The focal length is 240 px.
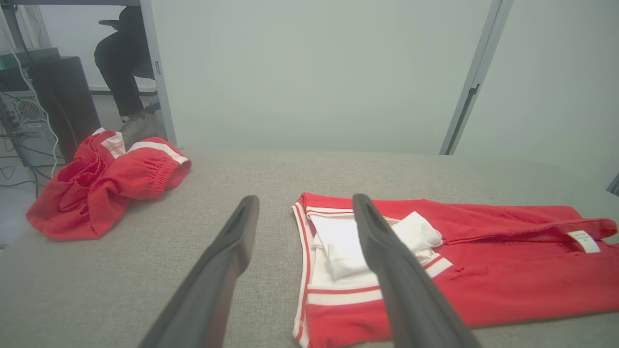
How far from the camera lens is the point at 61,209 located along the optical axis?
257 millimetres

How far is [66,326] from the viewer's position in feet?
0.603

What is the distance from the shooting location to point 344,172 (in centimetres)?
42.2

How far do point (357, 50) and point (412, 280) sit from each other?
2.542 ft

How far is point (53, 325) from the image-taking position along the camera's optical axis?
0.183 metres

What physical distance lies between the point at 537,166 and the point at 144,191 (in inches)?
30.26

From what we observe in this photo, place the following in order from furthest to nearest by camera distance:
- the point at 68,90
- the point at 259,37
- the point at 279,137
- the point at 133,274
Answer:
the point at 68,90 → the point at 279,137 → the point at 259,37 → the point at 133,274

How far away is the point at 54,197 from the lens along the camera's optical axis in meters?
0.251

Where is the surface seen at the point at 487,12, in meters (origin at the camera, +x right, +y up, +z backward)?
(0.533, 0.525, -0.676)

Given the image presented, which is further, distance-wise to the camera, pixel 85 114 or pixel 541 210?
pixel 85 114

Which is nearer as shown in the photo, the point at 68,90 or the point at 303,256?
the point at 303,256

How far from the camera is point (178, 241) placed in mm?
262

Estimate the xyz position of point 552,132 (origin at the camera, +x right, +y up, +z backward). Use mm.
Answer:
(980, 220, -911)

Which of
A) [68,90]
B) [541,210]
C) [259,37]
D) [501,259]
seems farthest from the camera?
[68,90]

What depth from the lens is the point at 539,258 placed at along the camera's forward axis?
26.2cm

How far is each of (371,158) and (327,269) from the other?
316 mm

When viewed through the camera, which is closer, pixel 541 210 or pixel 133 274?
pixel 133 274

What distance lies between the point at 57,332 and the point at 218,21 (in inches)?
28.57

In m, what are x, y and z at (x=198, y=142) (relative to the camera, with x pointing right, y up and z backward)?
(-0.371, 0.146, -0.789)

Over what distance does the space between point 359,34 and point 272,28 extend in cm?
24.9

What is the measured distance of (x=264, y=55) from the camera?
2.236ft

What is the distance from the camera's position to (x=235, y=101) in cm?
74.1

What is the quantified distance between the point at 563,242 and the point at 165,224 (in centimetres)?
50.8
